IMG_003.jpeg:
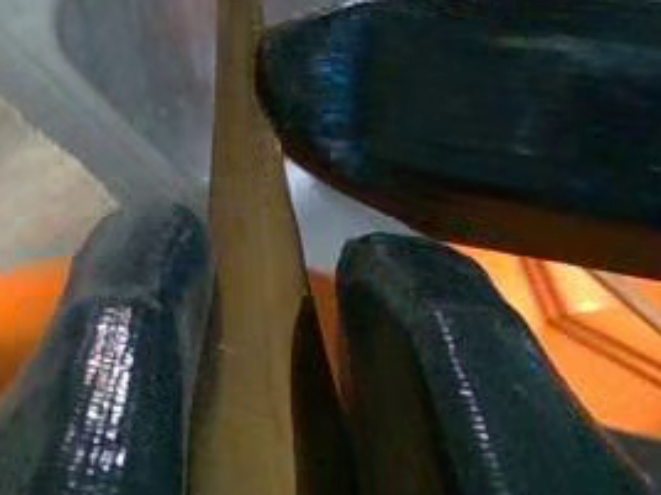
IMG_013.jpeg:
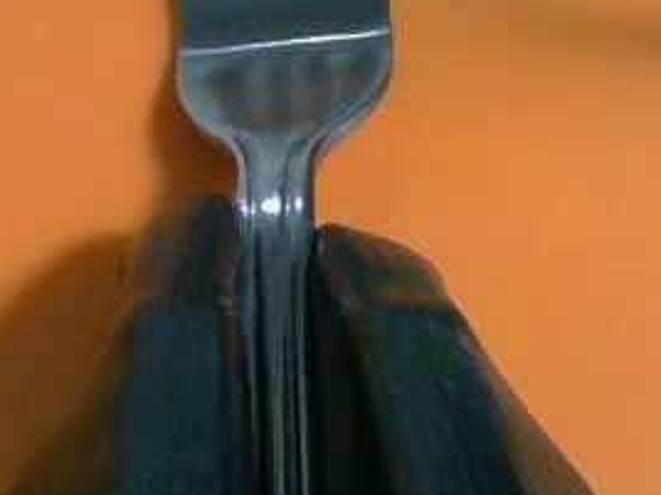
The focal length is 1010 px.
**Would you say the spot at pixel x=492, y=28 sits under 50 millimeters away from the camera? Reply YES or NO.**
NO

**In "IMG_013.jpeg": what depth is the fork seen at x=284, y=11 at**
120 millimeters, roughly.

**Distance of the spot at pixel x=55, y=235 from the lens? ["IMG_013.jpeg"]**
That's 111 millimeters.

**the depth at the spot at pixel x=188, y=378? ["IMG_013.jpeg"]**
Close to 70 millimeters.

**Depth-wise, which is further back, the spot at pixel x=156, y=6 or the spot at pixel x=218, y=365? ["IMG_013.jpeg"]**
The spot at pixel x=156, y=6 lies farther out.

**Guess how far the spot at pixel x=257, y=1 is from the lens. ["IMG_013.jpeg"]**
Around 121 millimeters.

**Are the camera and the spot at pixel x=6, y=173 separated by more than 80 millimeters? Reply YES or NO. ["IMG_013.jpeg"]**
YES

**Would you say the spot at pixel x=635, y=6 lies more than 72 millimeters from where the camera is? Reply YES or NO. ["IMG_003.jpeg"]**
YES

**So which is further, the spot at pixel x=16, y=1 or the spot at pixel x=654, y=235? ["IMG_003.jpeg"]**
I'd go with the spot at pixel x=16, y=1.

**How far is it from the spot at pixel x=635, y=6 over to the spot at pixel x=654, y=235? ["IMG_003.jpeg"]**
Close to 25 millimeters.

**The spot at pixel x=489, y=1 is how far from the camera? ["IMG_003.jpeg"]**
Looks like 114 millimeters.

